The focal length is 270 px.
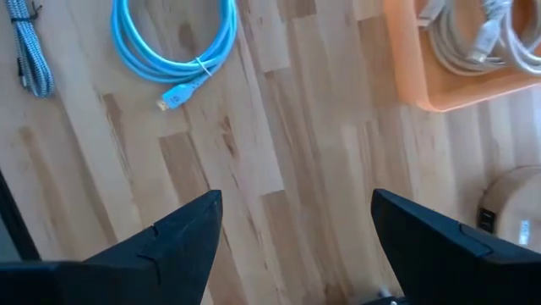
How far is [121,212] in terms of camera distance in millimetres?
343

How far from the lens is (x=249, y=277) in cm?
37.4

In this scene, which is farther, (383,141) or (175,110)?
(383,141)

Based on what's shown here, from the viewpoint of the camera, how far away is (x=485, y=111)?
0.36m

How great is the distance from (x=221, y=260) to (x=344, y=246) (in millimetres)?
168

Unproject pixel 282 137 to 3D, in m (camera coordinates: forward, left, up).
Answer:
(0.344, -0.009, 0.020)

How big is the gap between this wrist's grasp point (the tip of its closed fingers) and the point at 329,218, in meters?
0.28

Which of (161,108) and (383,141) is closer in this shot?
(161,108)

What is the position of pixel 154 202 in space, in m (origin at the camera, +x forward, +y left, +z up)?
(0.345, 0.153, -0.062)

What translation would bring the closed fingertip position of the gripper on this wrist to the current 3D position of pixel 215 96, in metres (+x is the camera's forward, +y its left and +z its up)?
(0.219, 0.083, 0.087)

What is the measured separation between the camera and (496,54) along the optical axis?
0.30 metres

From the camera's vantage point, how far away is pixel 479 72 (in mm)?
333

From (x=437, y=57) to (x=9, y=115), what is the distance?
51.1cm

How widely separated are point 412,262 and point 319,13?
1.021ft

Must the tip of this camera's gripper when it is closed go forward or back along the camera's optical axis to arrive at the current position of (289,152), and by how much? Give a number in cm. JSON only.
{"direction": "forward", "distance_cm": 23.9}

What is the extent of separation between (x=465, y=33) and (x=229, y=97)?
283mm

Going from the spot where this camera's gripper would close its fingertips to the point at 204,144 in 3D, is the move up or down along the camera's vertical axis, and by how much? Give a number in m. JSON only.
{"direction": "up", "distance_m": 0.030}

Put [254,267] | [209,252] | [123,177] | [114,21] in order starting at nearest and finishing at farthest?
1. [209,252]
2. [114,21]
3. [123,177]
4. [254,267]

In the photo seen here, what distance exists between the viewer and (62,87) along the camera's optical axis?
311 millimetres

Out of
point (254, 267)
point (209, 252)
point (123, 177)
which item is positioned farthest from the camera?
point (254, 267)

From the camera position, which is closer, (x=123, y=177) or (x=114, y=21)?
(x=114, y=21)

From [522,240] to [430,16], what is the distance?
1.026 ft

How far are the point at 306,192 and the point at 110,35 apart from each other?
297mm

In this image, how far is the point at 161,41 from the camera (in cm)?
31.2

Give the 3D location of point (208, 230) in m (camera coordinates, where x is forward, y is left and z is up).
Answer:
(0.087, 0.021, -0.024)

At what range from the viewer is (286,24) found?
1.051 ft

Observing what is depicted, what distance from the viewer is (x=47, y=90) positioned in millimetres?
298
